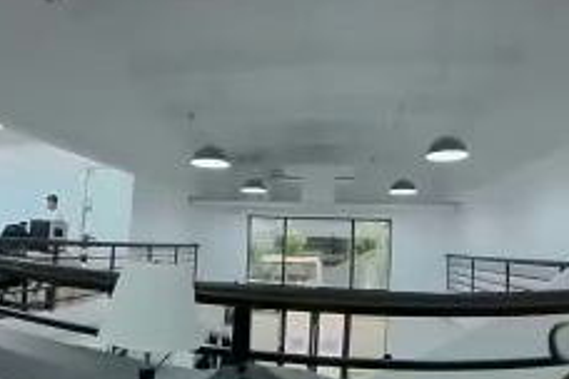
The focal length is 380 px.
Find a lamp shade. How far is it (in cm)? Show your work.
Pixel: (148, 307)
Opposite edges: (149, 263), (149, 360)
Apparent size = 360 - 263 = 97 px
Physical size ~ 18.9 cm
Distance from the camera = focal length * physical size / apparent size = 380 * 18.9 / 97 = 74.0 cm
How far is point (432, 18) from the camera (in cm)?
374.1
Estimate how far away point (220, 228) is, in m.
8.225
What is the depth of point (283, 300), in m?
1.175
